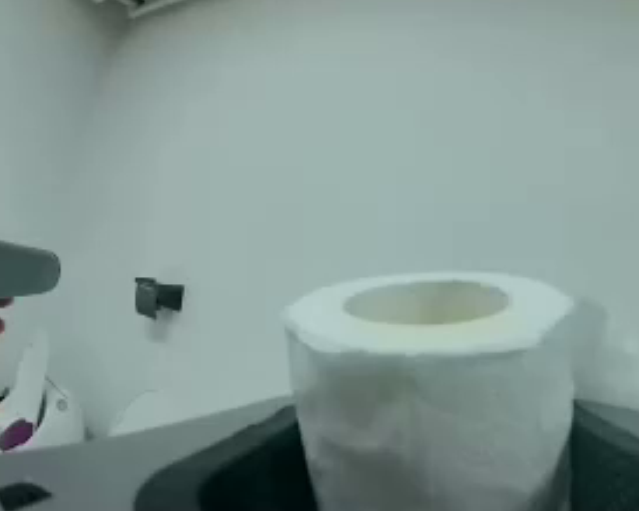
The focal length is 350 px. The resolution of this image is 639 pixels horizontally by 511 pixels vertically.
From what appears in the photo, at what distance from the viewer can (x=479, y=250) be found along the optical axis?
2.998 feet

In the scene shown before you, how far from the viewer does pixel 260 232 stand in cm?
127.5

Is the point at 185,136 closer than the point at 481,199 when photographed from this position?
No

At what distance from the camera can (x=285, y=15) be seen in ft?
4.578

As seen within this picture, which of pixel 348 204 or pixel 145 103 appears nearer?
pixel 348 204

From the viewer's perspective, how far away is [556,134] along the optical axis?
0.839 meters

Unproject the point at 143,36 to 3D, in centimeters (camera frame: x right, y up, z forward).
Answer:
(-110.8, 120.9, 190.0)

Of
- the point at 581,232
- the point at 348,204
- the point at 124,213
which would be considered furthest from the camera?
the point at 124,213

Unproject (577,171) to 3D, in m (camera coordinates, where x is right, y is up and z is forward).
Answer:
(0.720, 0.239, 0.801)

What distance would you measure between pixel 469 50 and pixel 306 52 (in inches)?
25.33

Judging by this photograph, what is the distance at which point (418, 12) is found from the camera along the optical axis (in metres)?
1.103

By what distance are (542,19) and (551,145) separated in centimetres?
50.2

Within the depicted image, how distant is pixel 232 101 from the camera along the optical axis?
144.0cm

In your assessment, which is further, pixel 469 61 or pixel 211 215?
pixel 211 215

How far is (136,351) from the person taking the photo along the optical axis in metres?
1.518

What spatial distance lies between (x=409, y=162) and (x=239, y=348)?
0.845m

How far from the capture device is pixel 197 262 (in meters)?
1.400

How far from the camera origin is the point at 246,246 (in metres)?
1.297

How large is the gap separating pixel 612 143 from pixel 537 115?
0.821ft

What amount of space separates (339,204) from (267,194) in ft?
0.942

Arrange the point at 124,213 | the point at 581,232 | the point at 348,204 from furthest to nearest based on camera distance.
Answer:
the point at 124,213, the point at 348,204, the point at 581,232

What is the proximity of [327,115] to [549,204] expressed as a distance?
2.651 feet

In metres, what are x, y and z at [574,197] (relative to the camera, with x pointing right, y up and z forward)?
(0.703, 0.159, 0.799)
